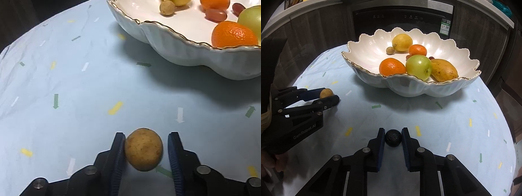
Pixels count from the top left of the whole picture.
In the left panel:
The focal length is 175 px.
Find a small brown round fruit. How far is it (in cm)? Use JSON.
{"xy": [143, 154], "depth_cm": 10.2}
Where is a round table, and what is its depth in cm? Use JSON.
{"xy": [92, 84], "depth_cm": 16.6}
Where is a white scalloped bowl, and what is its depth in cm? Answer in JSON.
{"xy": [234, 65], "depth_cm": 10.2}
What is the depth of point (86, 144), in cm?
12.7
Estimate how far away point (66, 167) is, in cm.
11.4
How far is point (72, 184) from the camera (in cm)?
6.6
